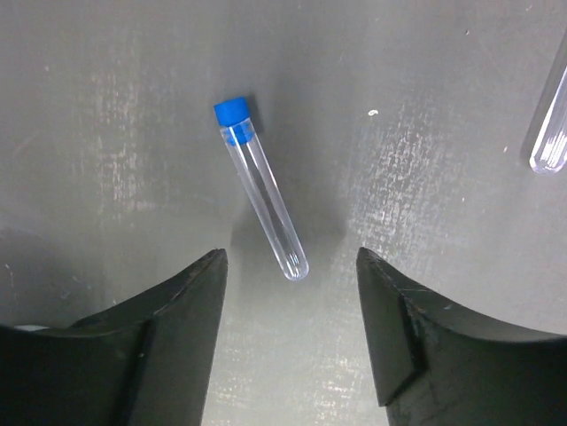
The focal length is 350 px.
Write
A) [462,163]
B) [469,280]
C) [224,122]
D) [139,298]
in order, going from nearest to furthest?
[139,298], [224,122], [462,163], [469,280]

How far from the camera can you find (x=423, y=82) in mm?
141

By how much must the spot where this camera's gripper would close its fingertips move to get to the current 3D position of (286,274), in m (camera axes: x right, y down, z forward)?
(-0.002, 0.011, 0.020)

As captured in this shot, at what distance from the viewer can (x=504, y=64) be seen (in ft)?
0.46

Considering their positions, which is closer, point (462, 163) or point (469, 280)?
point (462, 163)

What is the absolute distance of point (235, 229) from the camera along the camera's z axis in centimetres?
15.9

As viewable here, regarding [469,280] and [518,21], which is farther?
[469,280]

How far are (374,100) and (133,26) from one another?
0.10m

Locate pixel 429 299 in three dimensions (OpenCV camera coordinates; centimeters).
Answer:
(3.7, 2.2, 8.9)

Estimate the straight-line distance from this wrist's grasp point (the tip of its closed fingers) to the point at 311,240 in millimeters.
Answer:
18

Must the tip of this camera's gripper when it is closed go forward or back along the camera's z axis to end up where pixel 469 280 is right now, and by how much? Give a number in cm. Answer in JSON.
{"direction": "forward", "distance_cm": 2.6}

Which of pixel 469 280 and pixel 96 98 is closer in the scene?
pixel 96 98

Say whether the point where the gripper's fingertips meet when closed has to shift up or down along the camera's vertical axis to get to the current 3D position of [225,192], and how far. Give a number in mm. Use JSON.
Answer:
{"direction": "up", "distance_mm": 29}

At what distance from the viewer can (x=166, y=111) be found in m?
0.14

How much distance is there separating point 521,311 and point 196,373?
173 mm

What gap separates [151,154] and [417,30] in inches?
4.67

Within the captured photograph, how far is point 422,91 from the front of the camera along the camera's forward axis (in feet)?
0.47

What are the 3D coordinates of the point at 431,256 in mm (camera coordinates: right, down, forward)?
(70, 21, 170)

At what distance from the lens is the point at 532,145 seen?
0.15 meters

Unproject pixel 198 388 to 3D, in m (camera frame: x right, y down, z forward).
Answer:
(-0.028, 0.053, 0.105)

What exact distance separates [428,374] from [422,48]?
121 mm

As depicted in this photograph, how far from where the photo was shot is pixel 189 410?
9.6cm

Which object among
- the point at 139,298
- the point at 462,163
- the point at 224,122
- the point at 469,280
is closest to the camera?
the point at 139,298

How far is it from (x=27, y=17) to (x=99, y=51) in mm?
26

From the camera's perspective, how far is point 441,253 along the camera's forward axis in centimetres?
16.9

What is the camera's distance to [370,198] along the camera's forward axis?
157mm

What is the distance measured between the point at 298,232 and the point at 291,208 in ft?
0.04
